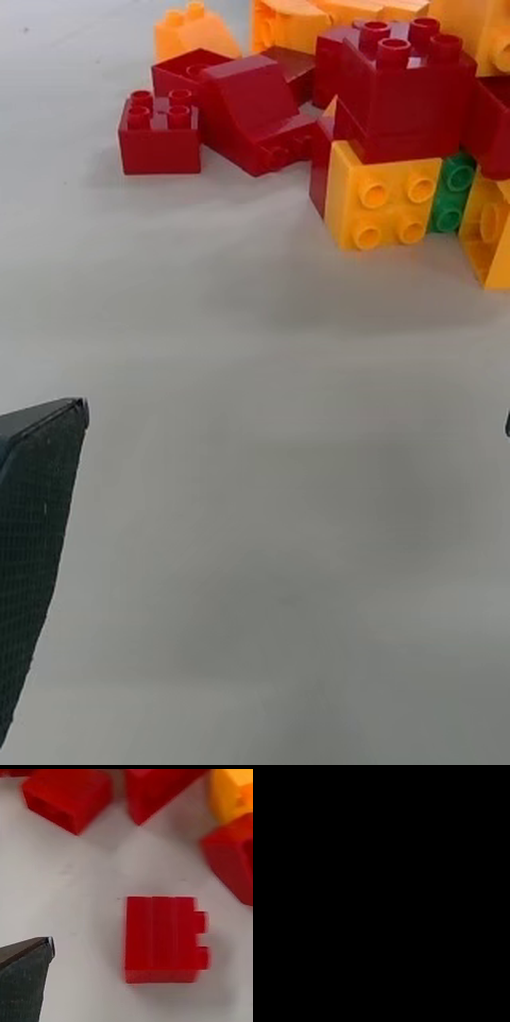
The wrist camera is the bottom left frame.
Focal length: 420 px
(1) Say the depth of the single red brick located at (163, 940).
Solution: Around 15.2 centimeters
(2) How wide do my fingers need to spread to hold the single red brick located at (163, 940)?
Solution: Around 2.7 centimeters
